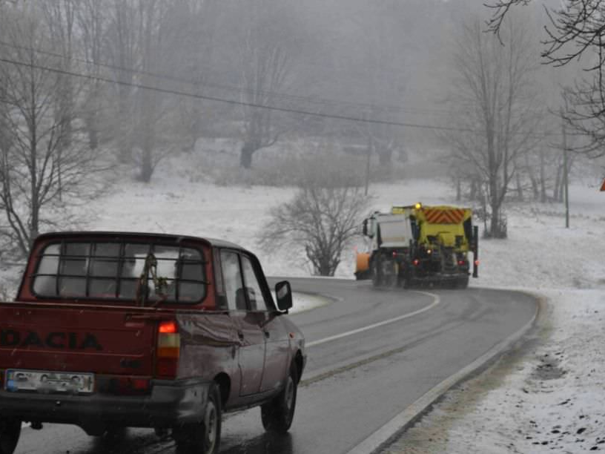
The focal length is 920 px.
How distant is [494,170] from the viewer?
5928 cm

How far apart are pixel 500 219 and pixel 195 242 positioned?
54716 millimetres

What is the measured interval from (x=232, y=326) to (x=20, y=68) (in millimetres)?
32332

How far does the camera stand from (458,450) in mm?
7821

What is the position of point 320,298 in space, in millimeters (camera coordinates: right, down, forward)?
(628, 2482, 31972)

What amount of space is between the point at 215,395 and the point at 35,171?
32254 mm

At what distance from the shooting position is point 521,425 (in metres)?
9.25

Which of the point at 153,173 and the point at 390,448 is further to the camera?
the point at 153,173

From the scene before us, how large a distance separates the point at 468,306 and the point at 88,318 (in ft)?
73.5

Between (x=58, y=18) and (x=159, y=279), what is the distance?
7152 cm

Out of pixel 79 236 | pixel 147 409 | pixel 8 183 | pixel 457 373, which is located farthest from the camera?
pixel 8 183

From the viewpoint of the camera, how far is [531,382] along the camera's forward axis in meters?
12.2

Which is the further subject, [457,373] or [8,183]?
[8,183]

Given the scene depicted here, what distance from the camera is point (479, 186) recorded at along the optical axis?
6136 centimetres

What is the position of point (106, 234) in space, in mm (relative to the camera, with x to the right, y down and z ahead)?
(-1576, 57, 7358)

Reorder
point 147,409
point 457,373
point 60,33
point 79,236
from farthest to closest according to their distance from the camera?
point 60,33
point 457,373
point 79,236
point 147,409

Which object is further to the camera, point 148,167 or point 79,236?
point 148,167

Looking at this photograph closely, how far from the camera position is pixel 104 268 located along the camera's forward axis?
7280mm

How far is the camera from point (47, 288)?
7.38 m

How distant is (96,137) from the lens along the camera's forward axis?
4251cm

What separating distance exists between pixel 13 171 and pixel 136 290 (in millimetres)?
32214

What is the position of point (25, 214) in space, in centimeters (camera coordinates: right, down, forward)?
(-1303, -58, 4296)

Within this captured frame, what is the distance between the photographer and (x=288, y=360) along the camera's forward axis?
344 inches
